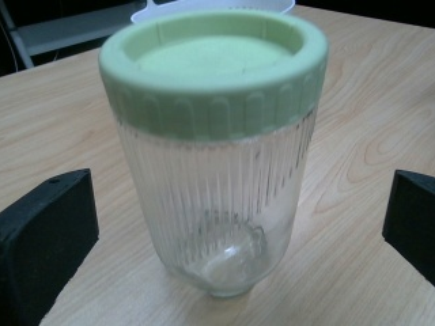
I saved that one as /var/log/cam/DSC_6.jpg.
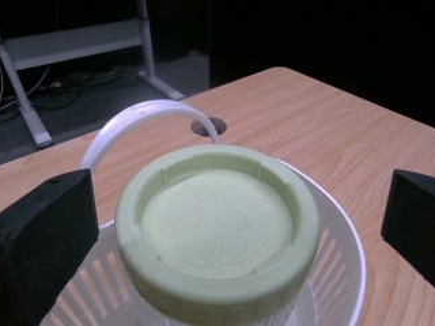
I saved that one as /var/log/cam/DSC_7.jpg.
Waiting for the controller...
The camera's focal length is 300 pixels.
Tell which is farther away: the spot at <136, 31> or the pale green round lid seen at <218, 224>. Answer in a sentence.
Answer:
That's the spot at <136, 31>.
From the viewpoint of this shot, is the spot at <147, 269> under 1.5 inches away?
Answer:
no
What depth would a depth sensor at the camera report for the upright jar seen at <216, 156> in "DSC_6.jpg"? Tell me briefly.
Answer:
3.5 inches or so.
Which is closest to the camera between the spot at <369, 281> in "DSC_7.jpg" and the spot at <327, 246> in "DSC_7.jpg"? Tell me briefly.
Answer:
Should be the spot at <327, 246> in "DSC_7.jpg".
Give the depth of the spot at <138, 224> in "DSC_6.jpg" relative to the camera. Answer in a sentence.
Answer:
Its depth is about 8.5 inches.
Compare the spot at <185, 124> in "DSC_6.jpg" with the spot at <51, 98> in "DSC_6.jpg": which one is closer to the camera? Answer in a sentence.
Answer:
Pretty sure it's the spot at <185, 124> in "DSC_6.jpg".
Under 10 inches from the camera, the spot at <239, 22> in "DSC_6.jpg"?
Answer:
yes
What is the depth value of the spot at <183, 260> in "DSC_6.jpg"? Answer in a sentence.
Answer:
The depth is 5.1 inches.
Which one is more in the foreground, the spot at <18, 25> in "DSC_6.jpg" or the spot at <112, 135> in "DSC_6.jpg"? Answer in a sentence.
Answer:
That's the spot at <112, 135> in "DSC_6.jpg".
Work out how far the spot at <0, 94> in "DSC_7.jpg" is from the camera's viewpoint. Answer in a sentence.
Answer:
The spot at <0, 94> in "DSC_7.jpg" sits about 64.5 inches away.
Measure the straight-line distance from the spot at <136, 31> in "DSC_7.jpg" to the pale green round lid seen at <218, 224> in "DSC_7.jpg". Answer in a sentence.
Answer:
I get 75.1 inches.
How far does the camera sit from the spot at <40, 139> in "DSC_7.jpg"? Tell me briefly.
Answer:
About 56.1 inches from the camera.
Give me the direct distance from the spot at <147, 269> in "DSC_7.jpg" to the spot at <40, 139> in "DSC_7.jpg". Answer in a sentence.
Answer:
It comes to 62.5 inches.
